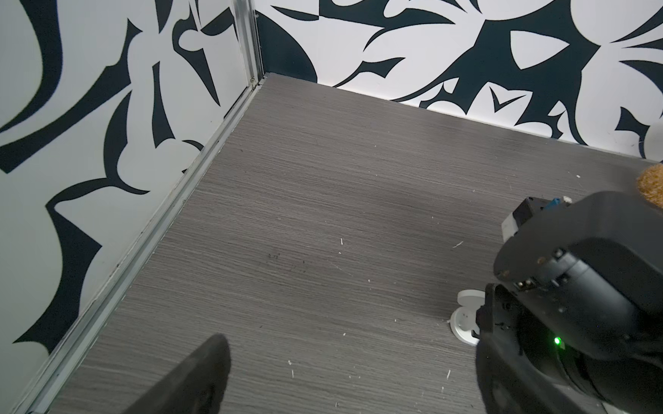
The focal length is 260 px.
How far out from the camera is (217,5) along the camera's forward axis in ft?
1.61

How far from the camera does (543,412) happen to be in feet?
0.20

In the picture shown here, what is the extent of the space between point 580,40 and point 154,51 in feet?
2.48

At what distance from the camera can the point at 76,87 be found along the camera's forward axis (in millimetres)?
303

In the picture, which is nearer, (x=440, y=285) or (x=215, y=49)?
(x=440, y=285)

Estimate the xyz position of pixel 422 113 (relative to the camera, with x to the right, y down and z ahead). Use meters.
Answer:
(0.216, -0.206, 0.586)

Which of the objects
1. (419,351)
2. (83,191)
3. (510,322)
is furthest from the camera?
(83,191)

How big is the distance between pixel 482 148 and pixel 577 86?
24.9cm

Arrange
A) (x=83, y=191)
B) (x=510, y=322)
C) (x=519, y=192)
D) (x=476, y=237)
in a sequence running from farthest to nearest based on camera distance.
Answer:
(x=519, y=192), (x=476, y=237), (x=83, y=191), (x=510, y=322)

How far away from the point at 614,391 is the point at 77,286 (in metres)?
0.53

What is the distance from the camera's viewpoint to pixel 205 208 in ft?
1.33

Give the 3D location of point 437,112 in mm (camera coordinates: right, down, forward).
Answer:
(257, -213, 593)

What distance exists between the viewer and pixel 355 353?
1.008 feet

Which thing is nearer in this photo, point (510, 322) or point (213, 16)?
point (510, 322)

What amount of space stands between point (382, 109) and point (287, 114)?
0.21m

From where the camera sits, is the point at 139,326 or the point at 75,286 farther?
the point at 75,286

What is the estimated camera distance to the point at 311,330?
319 millimetres

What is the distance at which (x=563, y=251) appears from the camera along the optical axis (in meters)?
0.11

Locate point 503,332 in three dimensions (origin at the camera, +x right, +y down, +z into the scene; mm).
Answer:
(142, 97, 201)

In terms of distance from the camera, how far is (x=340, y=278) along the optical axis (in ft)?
1.17

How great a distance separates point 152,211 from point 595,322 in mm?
537

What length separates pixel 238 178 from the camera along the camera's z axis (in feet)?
1.45

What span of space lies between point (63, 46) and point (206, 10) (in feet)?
0.85
